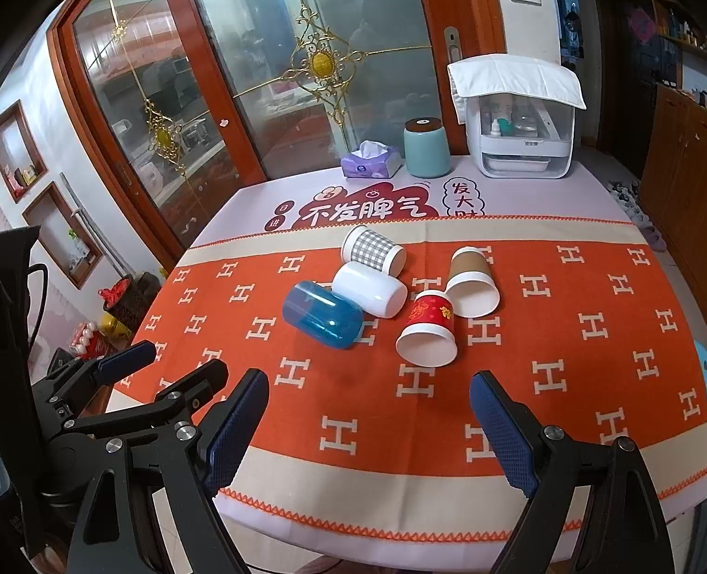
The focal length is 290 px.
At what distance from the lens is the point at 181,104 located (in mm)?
1323

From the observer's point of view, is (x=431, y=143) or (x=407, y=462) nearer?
(x=407, y=462)

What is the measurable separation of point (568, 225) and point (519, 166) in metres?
0.221

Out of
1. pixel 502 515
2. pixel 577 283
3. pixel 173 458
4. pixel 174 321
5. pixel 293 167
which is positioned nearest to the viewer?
pixel 173 458

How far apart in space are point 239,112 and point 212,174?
123.5 centimetres

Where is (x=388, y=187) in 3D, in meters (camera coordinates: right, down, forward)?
(0.088, -0.258, 0.707)

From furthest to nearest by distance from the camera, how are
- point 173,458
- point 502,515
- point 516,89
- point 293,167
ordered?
point 293,167 > point 516,89 > point 502,515 > point 173,458

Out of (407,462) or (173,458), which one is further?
(407,462)

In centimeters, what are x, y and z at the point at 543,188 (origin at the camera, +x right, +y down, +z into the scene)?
(46.7, -25.2, 56.6)

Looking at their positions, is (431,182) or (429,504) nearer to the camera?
(429,504)

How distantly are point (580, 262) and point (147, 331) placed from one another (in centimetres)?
97.1

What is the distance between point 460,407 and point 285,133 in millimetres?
932

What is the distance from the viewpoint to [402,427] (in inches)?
12.58

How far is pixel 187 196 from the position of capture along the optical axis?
1588 millimetres

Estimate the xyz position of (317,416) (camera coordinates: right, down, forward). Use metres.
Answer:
(-0.050, 0.175, 0.357)

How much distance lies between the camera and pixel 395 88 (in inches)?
27.13

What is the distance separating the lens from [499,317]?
0.383m

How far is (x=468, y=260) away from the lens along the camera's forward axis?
38.8cm

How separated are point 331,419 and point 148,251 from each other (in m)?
1.644

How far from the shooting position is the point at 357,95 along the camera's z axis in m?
0.724

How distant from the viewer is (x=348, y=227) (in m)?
0.622

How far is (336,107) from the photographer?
763mm

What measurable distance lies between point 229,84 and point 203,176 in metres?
1.216
